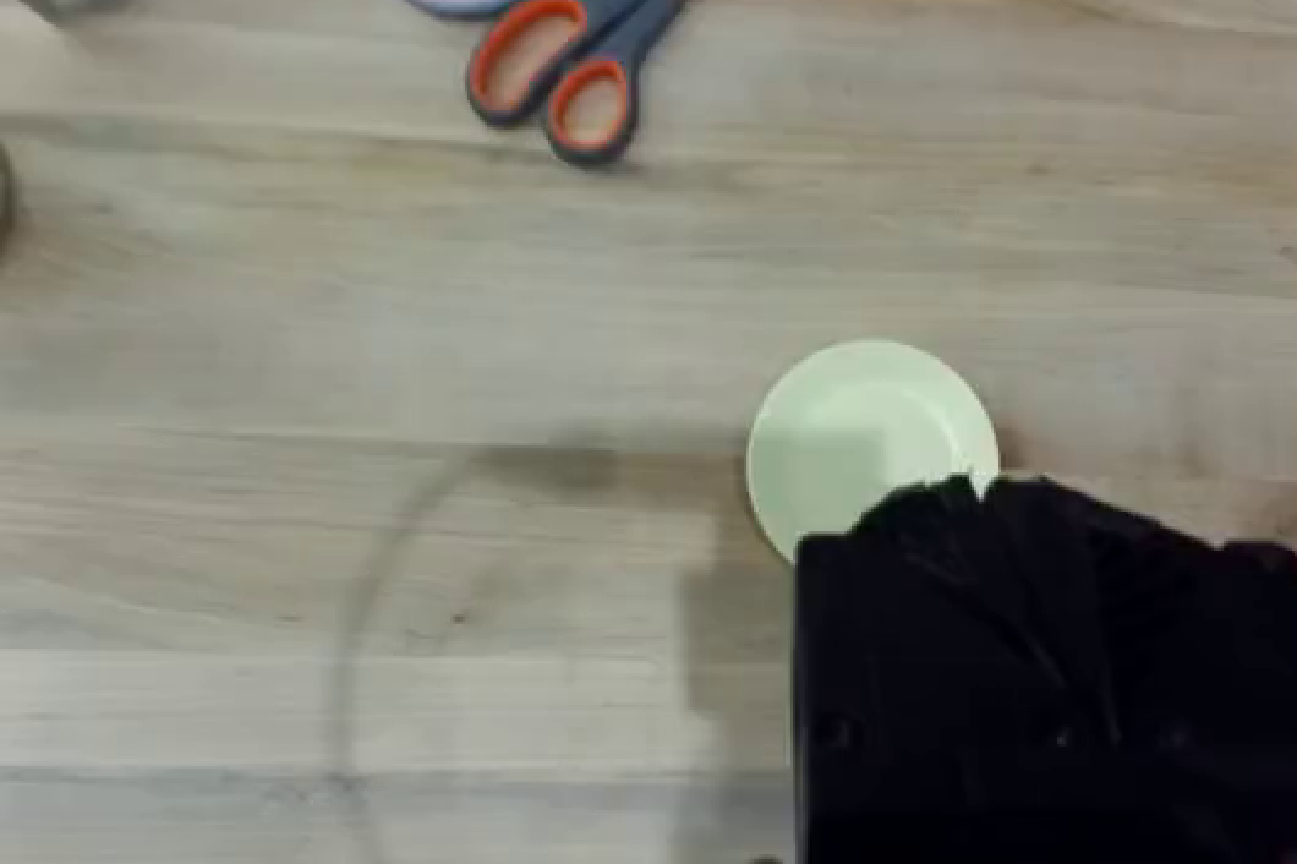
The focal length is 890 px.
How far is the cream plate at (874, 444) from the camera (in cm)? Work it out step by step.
Actual size: about 11.4 cm
Edge pixels: (745, 480), (976, 391)
Size in the image = sqrt((976 - 745)^2 + (480 - 391)^2) = 248 px
Depth = focal length * actual size / size in the image = 890 * 11.4 / 248 = 40.9 cm
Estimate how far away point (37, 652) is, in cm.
36.0
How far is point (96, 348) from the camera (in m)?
0.376
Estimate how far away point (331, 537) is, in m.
0.378
